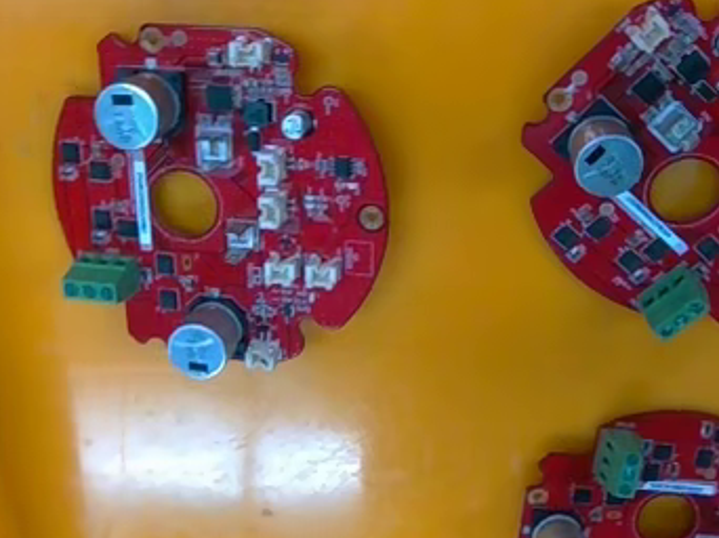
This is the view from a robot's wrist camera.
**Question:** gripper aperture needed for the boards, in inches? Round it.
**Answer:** about 4 in

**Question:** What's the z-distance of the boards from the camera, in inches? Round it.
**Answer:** about 8 in

